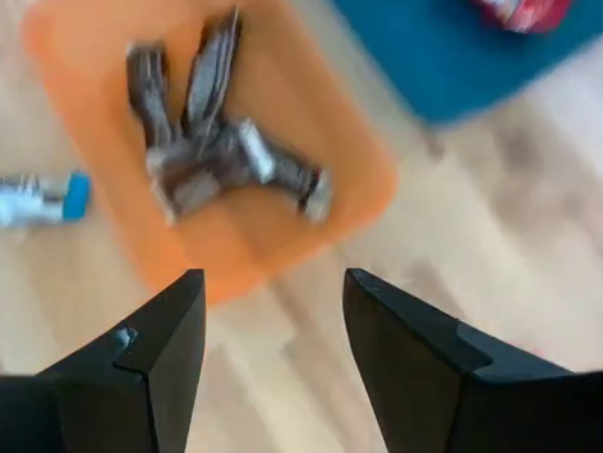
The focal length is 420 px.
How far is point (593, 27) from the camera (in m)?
0.236
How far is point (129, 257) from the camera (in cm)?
26.5
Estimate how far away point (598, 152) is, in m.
0.232
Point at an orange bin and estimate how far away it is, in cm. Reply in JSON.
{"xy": [245, 237], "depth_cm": 25.5}
